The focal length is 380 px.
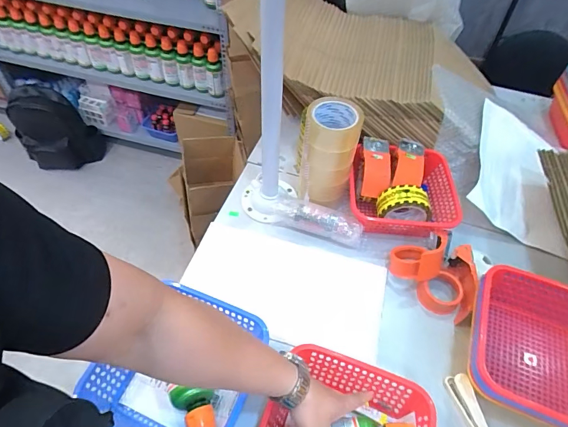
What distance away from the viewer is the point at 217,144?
111.3 cm

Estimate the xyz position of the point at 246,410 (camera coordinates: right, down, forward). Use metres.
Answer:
(-0.058, 0.305, 0.584)

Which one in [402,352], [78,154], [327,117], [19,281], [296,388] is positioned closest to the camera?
[19,281]

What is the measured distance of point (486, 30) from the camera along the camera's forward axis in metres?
1.487

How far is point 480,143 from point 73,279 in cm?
85.7

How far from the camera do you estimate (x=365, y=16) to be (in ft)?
3.498

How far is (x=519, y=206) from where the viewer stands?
0.843m

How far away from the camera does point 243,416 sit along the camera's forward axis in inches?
22.88

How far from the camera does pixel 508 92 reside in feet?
3.757

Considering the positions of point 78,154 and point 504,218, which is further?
point 78,154

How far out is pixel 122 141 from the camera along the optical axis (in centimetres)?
191.5

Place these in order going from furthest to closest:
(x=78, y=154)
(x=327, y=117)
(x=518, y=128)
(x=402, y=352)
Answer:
1. (x=78, y=154)
2. (x=518, y=128)
3. (x=327, y=117)
4. (x=402, y=352)

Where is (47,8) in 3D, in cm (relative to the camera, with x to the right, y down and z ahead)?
(-95.4, -82.6, 151.8)

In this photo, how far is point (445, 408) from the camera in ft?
1.968

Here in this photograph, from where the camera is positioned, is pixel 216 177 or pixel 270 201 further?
pixel 216 177

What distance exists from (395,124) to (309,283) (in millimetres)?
414

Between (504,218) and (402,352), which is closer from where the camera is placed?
(402,352)

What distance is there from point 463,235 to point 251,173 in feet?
1.628

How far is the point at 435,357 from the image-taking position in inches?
25.59

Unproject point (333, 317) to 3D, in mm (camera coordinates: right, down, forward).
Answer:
(97, 205, 741)

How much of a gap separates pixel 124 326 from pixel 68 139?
166.2cm

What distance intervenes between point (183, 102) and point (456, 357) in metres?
1.439

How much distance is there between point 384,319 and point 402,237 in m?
0.182
